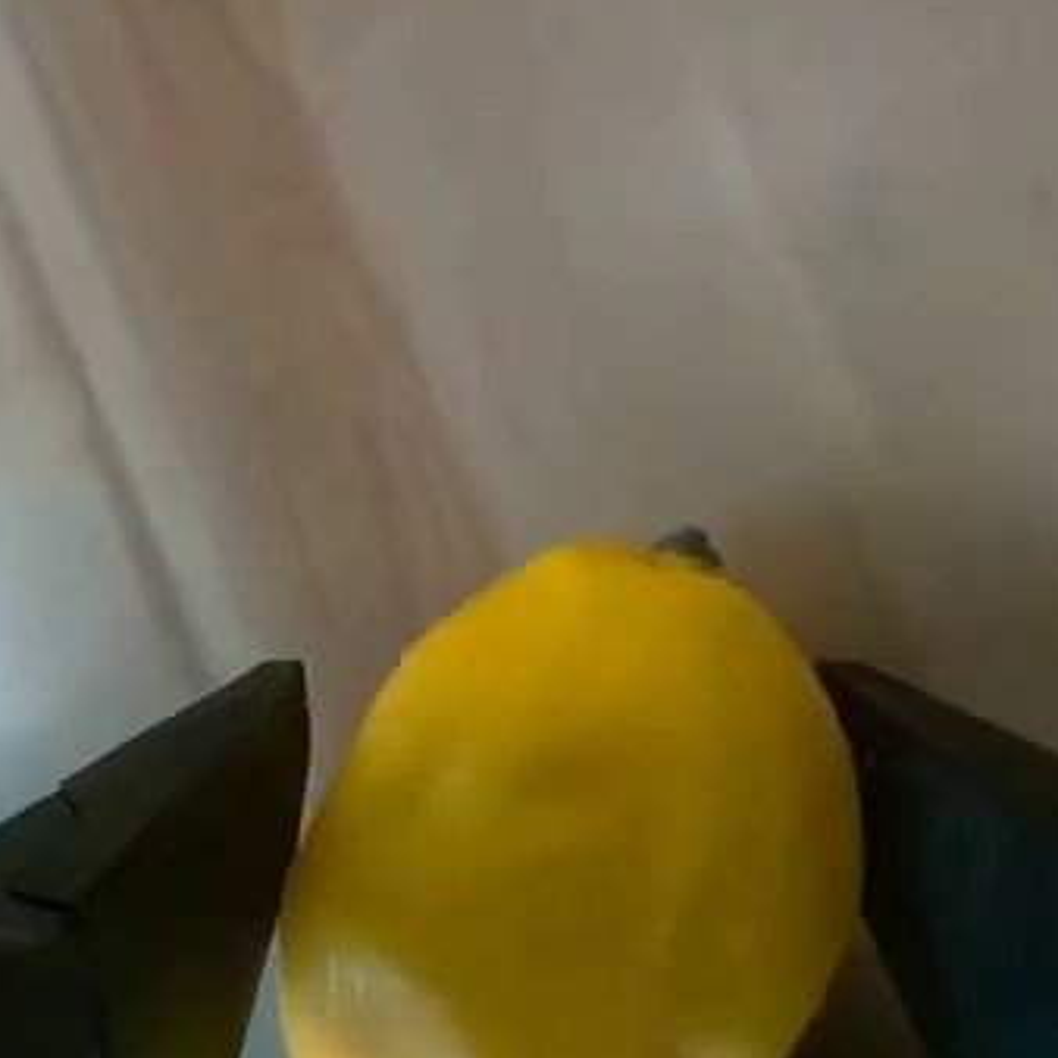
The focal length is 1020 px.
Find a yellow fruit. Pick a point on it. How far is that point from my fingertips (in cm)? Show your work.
Where the fingertips would meet: at (576, 715), depth ≈ 11.0 cm
Yellow fruit: at (571, 915), depth ≈ 7.7 cm
Forward = object depth - fingertip depth = 7.7 - 11.0 = -3.3 cm
Right of the fingertips ≈ -0.3 cm
Down from the fingertips ≈ 1.0 cm
Distance = sqrt(forward^2 + right^2 + down^2) = sqrt((-3.3)^2 + (-0.3)^2 + 1.0^2) = 3.5 cm
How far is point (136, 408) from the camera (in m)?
0.126
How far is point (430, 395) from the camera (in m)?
0.115
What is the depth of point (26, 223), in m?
0.127
